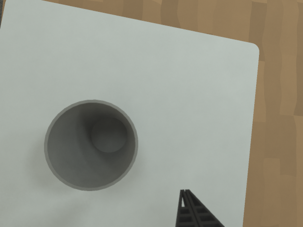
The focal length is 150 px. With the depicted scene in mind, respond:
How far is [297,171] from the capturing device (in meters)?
0.278

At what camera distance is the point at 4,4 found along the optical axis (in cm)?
23.3

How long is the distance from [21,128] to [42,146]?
0.140 feet

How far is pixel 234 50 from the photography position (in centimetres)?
27.3

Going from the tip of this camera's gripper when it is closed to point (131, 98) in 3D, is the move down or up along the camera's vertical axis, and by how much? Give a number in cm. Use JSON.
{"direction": "up", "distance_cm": 8.0}

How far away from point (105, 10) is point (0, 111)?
0.235 meters

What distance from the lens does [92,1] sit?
0.248 meters

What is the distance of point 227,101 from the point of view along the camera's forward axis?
0.267 m

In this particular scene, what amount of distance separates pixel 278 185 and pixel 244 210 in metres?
0.082

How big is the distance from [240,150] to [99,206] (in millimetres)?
262

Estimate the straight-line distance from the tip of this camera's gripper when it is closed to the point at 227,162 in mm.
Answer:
202

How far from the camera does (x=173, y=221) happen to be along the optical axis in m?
0.248

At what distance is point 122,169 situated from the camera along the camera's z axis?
0.157 meters

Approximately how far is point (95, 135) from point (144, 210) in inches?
5.83

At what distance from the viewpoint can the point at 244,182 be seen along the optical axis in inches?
10.40

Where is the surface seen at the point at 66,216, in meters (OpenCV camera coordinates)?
(-0.134, 0.162, 0.230)

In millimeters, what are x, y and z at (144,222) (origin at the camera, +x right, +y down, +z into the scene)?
(-12, 182, 242)

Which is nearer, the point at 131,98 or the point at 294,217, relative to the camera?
the point at 131,98

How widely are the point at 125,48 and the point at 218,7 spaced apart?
0.192 metres

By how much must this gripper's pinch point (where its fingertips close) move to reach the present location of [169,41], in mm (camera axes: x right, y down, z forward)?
(10, -181, 160)

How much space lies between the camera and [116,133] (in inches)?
9.42

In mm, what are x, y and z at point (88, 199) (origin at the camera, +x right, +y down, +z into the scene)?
(-102, 139, 234)
